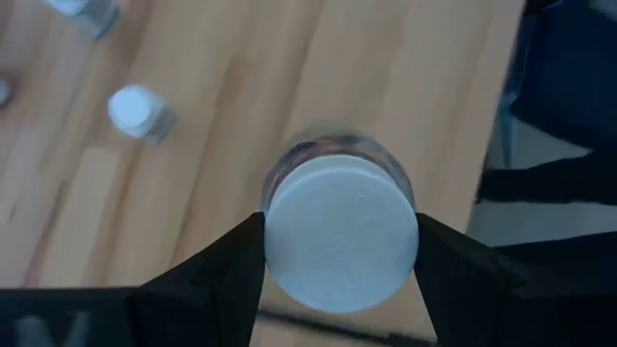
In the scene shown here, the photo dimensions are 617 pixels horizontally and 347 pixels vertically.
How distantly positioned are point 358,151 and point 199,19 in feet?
1.284

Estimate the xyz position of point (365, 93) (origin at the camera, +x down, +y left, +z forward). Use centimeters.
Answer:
(-7.7, -5.1, 29.1)

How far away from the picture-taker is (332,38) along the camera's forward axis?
0.934ft

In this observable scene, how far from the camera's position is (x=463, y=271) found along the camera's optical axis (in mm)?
72

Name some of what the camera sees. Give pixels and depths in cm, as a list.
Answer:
- white-capped bottle (339, 231): 9.3 cm

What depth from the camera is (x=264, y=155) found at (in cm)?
41.8

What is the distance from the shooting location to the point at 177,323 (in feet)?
0.150

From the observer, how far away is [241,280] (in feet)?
0.245

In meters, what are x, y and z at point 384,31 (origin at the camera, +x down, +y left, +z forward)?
(-0.138, -0.070, 0.294)

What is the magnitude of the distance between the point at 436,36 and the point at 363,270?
11.34 inches

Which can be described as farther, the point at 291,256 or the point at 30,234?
the point at 30,234

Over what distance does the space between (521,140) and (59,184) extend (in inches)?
57.83

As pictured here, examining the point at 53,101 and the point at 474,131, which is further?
the point at 53,101

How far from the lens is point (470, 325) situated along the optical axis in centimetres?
7.0

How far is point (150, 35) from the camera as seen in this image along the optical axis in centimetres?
39.3

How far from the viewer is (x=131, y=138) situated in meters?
0.388

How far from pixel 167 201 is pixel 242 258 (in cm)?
36.1

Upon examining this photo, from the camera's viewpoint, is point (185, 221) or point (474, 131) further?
point (185, 221)
